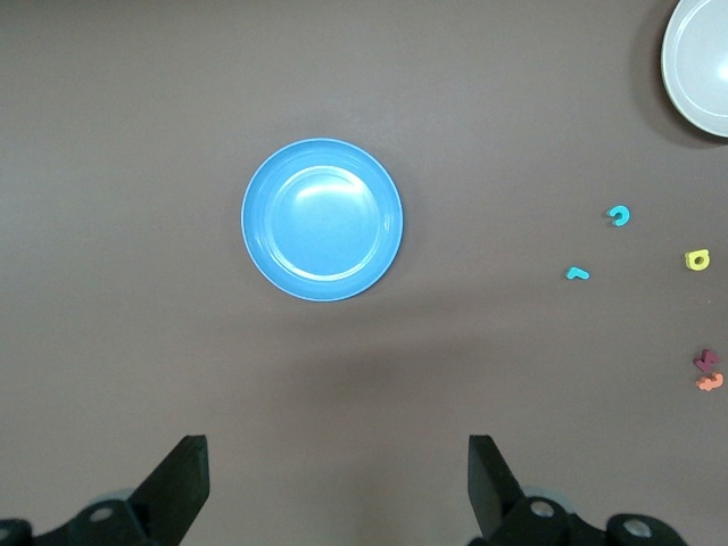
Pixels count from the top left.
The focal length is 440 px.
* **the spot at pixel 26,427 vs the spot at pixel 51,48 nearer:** spot at pixel 51,48
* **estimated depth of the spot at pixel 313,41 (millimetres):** 526
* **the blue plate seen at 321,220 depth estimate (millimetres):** 555
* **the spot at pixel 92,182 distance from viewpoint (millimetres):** 561
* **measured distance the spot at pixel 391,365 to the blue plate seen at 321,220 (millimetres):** 212
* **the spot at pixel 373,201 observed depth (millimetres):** 548
